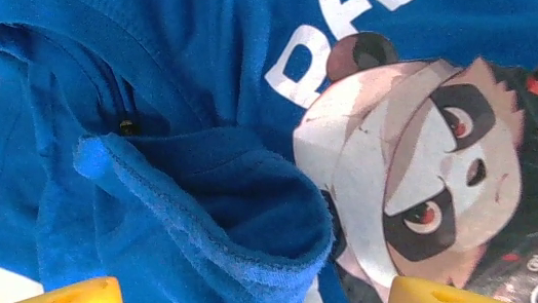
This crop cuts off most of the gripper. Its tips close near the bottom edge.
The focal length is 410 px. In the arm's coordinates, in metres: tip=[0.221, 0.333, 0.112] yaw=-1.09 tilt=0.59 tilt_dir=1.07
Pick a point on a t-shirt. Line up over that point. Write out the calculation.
T-shirt: at (222, 97)
Where the gripper would land: (278, 275)
Offset right in the image ~ -0.037 m
Offset up in the image ~ 0.058 m
Image right, in the arm's axes = (cos(yaw), sin(yaw)) = (cos(-1.09), sin(-1.09)) = (0.462, -0.887)
Image up, in the arm's axes = (-sin(yaw), cos(yaw)) = (0.887, 0.462)
Move = offset right * image right + offset up * image up = -0.037 * (0.462, -0.887) + 0.058 * (0.887, 0.462) = (0.034, 0.060) m
Target = tip + move = (0.221, 0.333) + (0.034, 0.060) = (0.255, 0.393) m
Distance to move = sqrt(0.034**2 + 0.060**2) = 0.069 m
Lined up before the move (within 0.02 m)? 0.069 >= 0.02, so no
